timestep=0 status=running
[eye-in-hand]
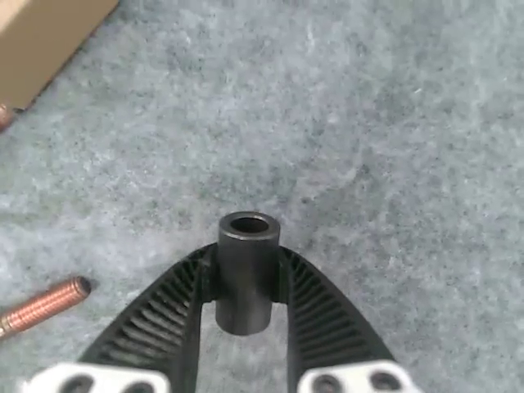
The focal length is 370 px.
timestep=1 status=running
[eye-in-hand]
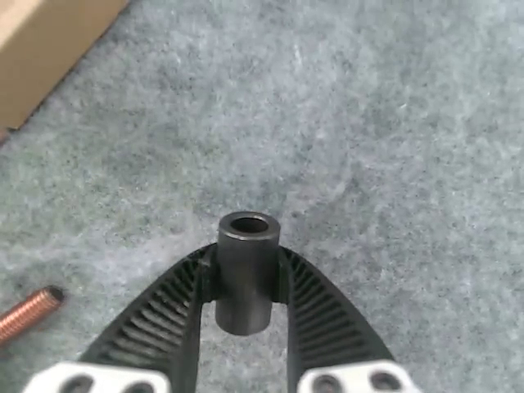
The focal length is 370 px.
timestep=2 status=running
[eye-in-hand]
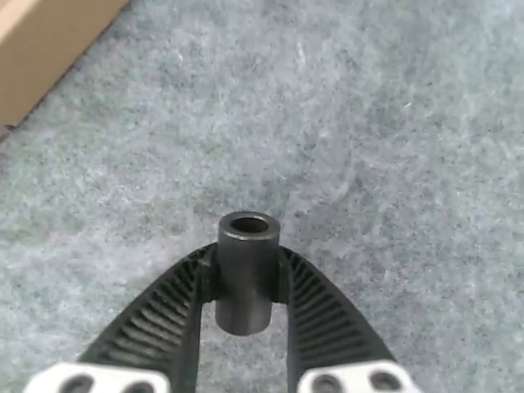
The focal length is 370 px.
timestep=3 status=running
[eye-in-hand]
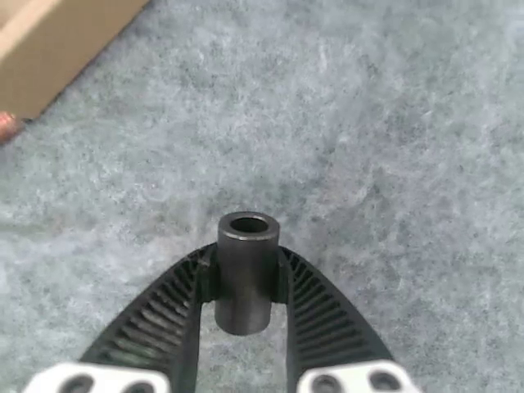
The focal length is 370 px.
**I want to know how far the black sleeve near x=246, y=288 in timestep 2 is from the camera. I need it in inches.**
4.5

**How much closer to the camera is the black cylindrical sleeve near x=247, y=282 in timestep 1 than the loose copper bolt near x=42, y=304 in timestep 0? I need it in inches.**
0.9

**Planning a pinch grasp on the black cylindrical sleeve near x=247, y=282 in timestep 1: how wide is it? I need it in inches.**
0.7

